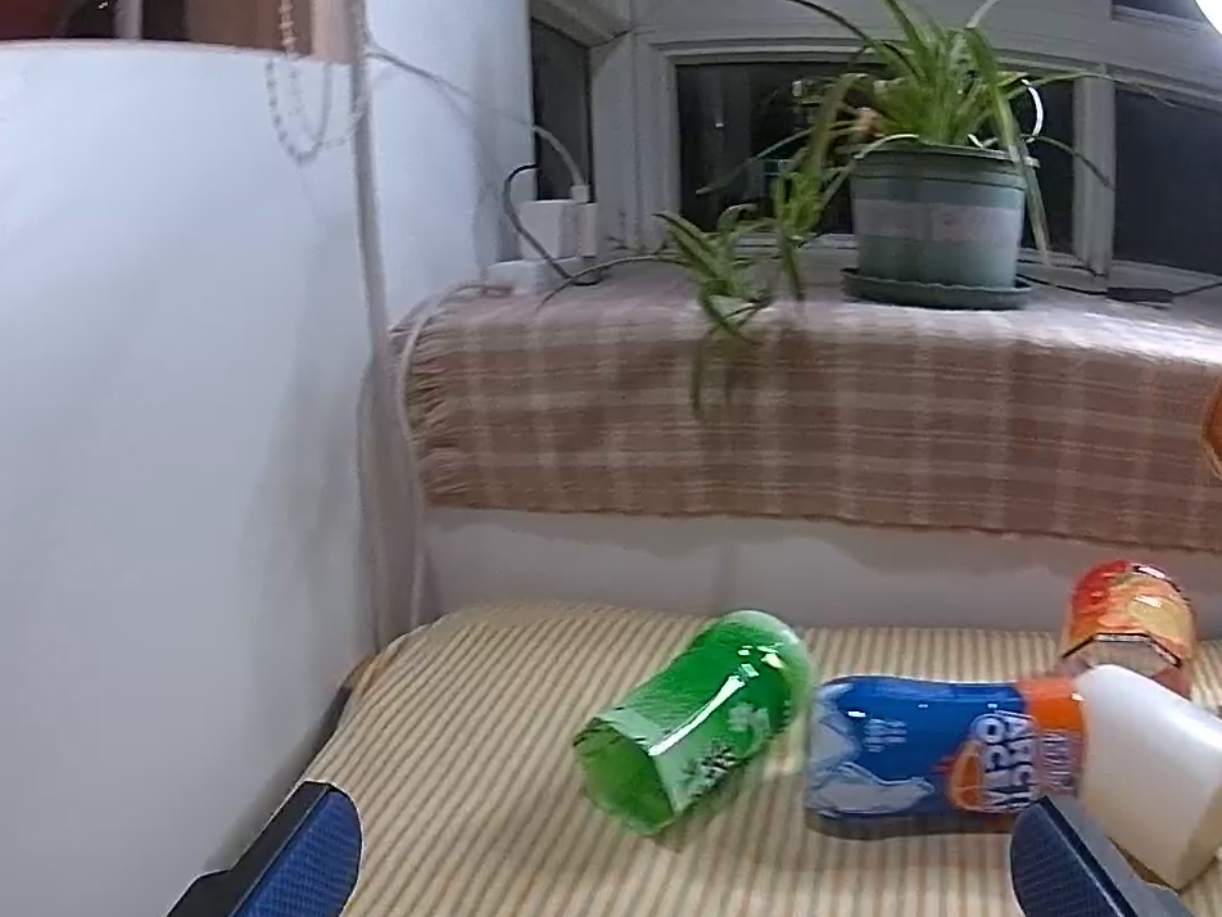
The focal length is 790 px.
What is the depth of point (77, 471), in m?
0.280
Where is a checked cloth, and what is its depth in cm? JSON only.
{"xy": [804, 415], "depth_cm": 47.4}
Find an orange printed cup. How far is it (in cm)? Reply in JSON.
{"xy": [1130, 620], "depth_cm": 34.2}
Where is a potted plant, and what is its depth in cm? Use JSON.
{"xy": [938, 195], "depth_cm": 48.0}
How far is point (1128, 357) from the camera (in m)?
0.413
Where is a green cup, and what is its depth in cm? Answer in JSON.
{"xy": [696, 718], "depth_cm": 33.7}
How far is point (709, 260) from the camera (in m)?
0.424
